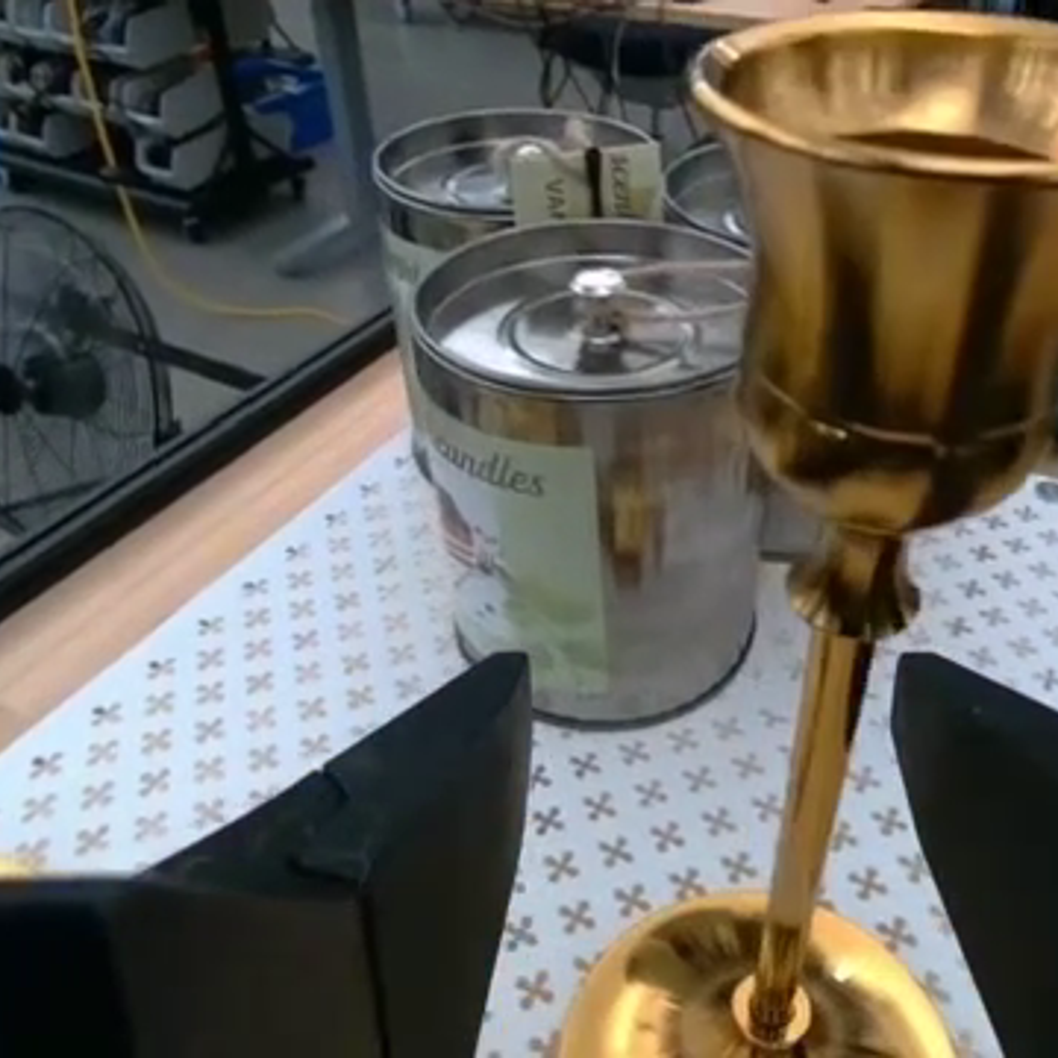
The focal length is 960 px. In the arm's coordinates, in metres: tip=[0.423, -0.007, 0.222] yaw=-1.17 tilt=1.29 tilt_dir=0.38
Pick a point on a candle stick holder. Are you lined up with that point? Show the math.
Candle stick holder: at (965, 265)
Going straight down, the gripper lands at: (670, 1037)
Gap right in the image ≈ 0.010 m
Gap up in the image ≈ -0.016 m (measured in the arm's xy plane; from this camera angle, the point appears above the landing spot)
Image right, in the arm's axes = (cos(yaw), sin(yaw)) = (cos(-1.17), sin(-1.17)) = (0.390, -0.921)
Image up, in the arm's axes = (-sin(yaw), cos(yaw)) = (0.921, 0.390)
Move = gap right · image right + gap up · image up = 0.010 · (0.390, -0.921) + (-0.016) · (0.921, 0.390) = (-0.011, -0.015) m
New position = tip + move = (0.423, -0.007) + (-0.011, -0.015) = (0.412, -0.022) m
Length of the move = √((-0.011)² + (-0.015)²) = 0.019 m
Lined up (within 0.02 m)? 0.019 < 0.02, so yes
